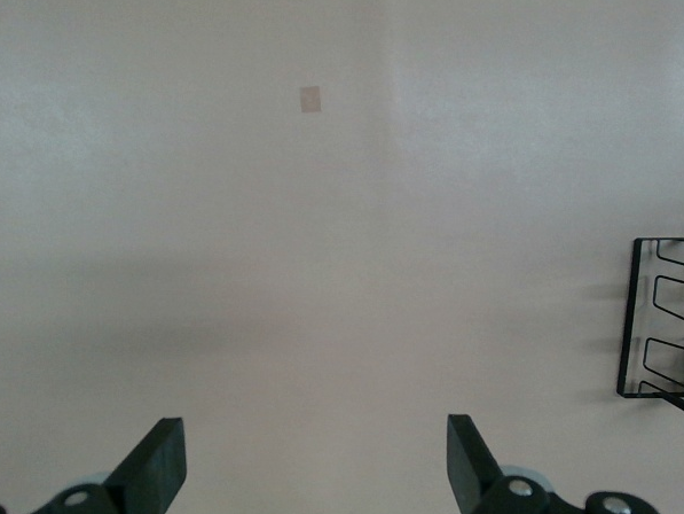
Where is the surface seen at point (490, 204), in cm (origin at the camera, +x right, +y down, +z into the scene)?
(19.3, -6.8, 57.2)

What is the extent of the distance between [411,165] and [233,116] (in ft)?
0.746

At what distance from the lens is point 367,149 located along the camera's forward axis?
0.552 m

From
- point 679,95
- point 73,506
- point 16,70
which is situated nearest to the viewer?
point 73,506

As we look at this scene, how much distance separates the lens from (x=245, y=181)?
1.805 feet

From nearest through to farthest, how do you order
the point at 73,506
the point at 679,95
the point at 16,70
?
the point at 73,506 → the point at 16,70 → the point at 679,95

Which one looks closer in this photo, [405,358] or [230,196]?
[230,196]

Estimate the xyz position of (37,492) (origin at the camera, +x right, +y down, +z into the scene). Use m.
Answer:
(-0.414, 0.320, 0.604)

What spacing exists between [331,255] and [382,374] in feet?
0.583

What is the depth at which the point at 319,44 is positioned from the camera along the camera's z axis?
528 millimetres

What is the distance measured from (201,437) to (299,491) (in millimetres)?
159

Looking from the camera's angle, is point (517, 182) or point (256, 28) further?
point (517, 182)

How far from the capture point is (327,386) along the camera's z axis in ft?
1.970

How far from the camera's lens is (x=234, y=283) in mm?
570

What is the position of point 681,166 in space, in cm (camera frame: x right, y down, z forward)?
(44.9, -11.9, 57.8)

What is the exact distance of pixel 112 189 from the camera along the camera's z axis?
1.780 ft

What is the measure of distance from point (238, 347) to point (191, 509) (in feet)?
0.824

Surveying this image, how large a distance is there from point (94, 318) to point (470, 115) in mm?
542

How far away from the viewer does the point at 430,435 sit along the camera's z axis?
621 millimetres

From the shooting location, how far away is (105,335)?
573 mm

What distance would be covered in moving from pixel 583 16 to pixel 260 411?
0.652m

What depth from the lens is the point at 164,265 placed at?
0.562 meters
